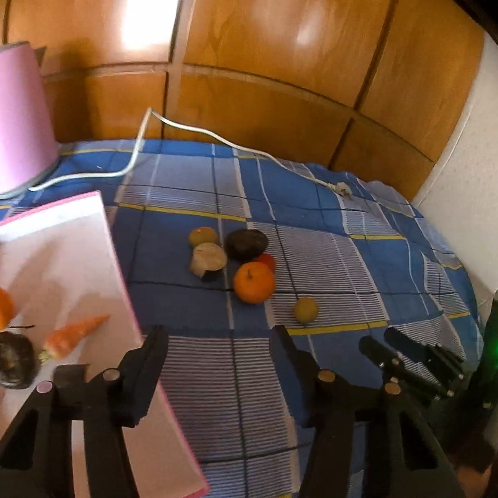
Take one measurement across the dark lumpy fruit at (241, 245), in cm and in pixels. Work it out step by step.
Physical span ≈ 4.5 cm
Endpoints: (225, 245), (267, 246)
Apparent span = √((267 - 225)² + (246 - 245)²) = 42 px
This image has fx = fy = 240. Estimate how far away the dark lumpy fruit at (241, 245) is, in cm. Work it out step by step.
Distance = focal length × physical span / apparent span = 240 × 4.5 / 42 = 25.7 cm
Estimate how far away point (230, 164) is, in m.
0.37
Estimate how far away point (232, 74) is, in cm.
32.0
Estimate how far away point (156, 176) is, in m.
0.32
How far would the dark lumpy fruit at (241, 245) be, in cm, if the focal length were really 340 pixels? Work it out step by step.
Distance = focal length × physical span / apparent span = 340 × 4.5 / 42 = 36.4 cm
